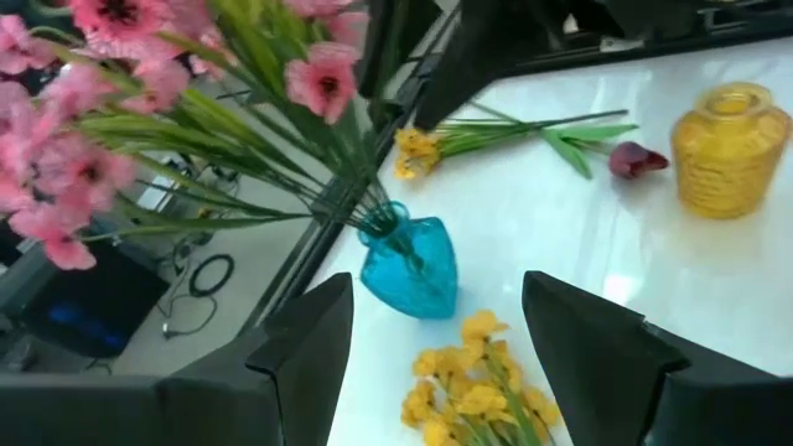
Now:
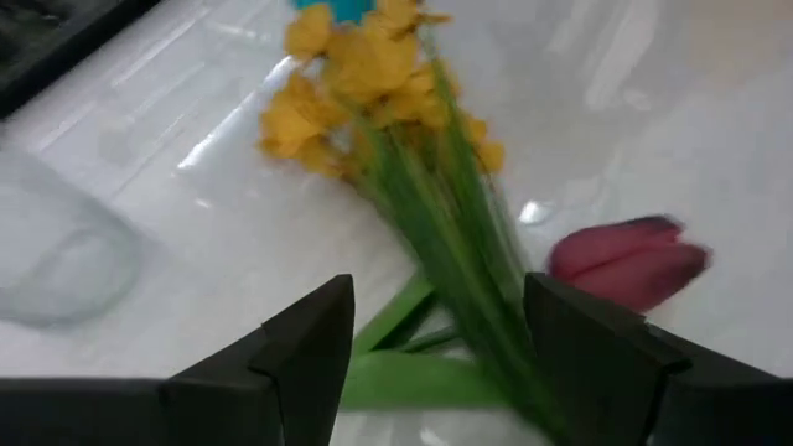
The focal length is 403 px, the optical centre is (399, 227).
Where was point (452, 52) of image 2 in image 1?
[506, 320]
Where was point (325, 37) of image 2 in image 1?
[434, 364]
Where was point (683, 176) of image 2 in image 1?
hidden
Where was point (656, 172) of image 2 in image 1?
hidden
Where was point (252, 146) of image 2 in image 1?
[394, 415]
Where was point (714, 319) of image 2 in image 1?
out of view
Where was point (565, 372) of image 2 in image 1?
on the gripper
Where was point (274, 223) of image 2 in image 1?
out of view
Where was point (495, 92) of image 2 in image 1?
hidden
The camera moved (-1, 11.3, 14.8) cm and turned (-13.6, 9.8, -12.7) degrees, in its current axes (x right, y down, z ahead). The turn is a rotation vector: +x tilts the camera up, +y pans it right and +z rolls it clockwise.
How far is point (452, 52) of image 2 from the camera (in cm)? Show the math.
In image 1: (506, 320)
Lens distortion: small
Without the rotation = (506, 320) rotated by (13.6, -9.8, 12.7) degrees = (422, 235)
Disparity in y = 235 - 52 = 183 px
Pixels from centre = 235 - 227 = 8 px
Depth = (focal length × move down - pixels from centre × move ahead) / disparity = (403 × 11.3 - 8 × 14.8) / 183 = (4553.9 - 118.4) / 183 = 4435.5 / 183 = 24.2 cm
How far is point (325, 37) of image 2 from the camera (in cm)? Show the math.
In image 1: (434, 364)
Lens distortion: small
Without the rotation = (434, 364) rotated by (13.6, -9.8, 12.7) degrees = (346, 261)
Disparity in y = 261 - 37 = 224 px
Pixels from centre = 261 - 227 = 34 px
Depth = (focal length × move down - pixels from centre × move ahead) / disparity = (403 × 11.3 - 34 × 14.8) / 224 = (4553.9 - 503.2) / 224 = 4050.7 / 224 = 18.1 cm
